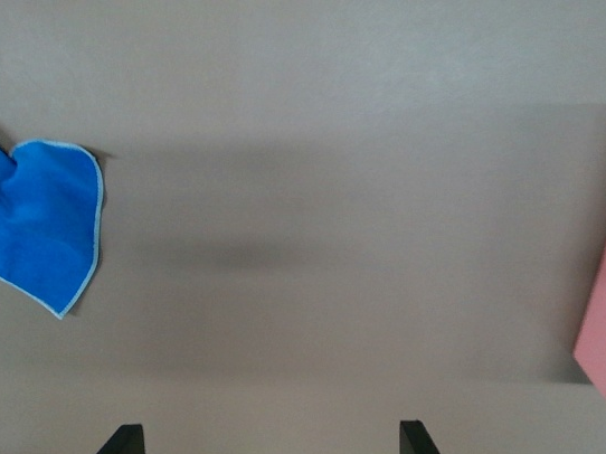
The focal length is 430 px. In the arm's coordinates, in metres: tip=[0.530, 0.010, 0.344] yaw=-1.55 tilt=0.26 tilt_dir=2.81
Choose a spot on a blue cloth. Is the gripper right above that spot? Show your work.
Blue cloth: at (16, 218)
Going straight down, the gripper lands at: (319, 213)
Offset right in the picture: about -0.330 m
Offset up in the picture: about 0.002 m
Picture right, in the arm's axes = (cos(yaw), sin(yaw)) = (cos(-1.55), sin(-1.55)) = (0.021, -1.000)
Picture up, in the arm's axes = (-sin(yaw), cos(yaw)) = (1.000, 0.021)
Move = offset right * picture right + offset up * picture up = -0.330 * (0.021, -1.000) + 0.002 * (1.000, 0.021) = (-0.005, 0.330) m
Goal = tip + move = (0.530, 0.010) + (-0.005, 0.330) = (0.525, 0.340) m
Distance to move = sqrt((-0.005)^2 + 0.330^2) = 0.330 m
Lined up (within 0.02 m)? 0.330 >= 0.02, so no
